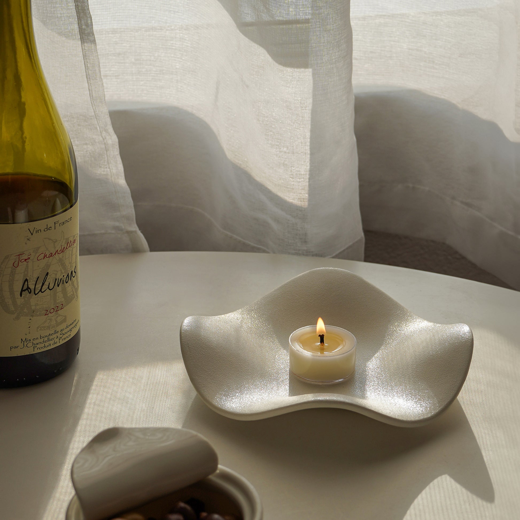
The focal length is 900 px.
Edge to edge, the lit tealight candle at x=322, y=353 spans 3.9 cm.
